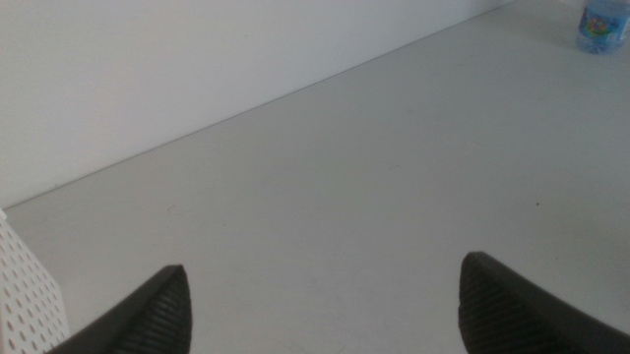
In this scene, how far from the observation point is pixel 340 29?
64.1cm

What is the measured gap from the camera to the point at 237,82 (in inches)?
24.23

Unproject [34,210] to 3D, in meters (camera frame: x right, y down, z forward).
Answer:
(-0.353, 0.043, 0.564)

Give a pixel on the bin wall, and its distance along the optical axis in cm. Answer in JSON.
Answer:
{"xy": [25, 289], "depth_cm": 38.3}

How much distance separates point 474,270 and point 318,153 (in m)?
0.471

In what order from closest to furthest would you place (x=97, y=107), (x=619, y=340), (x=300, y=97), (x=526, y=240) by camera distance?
(x=619, y=340)
(x=526, y=240)
(x=97, y=107)
(x=300, y=97)

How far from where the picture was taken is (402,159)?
549mm

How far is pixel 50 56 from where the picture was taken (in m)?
0.483

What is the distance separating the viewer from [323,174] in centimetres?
54.8

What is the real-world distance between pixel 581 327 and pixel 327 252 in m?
0.396

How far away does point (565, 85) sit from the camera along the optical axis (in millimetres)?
603

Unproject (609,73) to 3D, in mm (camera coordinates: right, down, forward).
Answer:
(401, -141, 608)

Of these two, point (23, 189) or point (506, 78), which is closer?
point (23, 189)

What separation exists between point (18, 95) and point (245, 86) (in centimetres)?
26.8

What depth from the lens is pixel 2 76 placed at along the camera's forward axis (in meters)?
0.472

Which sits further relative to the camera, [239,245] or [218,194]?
[218,194]

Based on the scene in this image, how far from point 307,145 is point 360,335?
267 millimetres

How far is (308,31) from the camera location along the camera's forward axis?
0.618 m
